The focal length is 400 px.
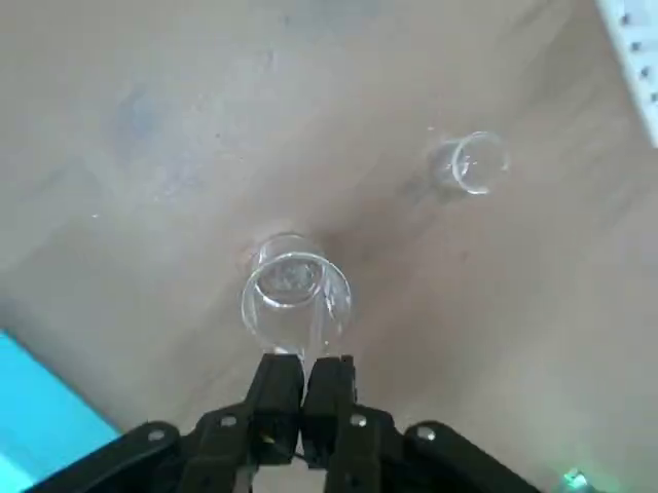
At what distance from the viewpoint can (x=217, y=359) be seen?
0.383 metres

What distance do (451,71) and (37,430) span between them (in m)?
0.463

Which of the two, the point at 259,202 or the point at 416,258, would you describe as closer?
the point at 259,202

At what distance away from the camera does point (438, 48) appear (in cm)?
36.0

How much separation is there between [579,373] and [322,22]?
0.471 metres

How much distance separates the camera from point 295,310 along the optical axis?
1.261 feet

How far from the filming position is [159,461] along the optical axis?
0.092 meters

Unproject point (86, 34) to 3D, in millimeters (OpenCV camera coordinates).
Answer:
(-193, -170, 310)

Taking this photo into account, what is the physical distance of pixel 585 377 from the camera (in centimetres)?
46.7

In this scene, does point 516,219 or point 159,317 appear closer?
point 159,317

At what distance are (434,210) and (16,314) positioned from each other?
390 millimetres

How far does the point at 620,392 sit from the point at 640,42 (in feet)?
1.289

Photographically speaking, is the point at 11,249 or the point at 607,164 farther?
the point at 607,164

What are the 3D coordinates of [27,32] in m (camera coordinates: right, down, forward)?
(-0.233, -0.168, 0.303)

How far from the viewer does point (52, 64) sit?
1.017ft

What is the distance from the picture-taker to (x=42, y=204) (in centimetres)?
32.9

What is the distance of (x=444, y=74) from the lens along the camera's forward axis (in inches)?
14.39

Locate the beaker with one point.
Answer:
(296, 300)
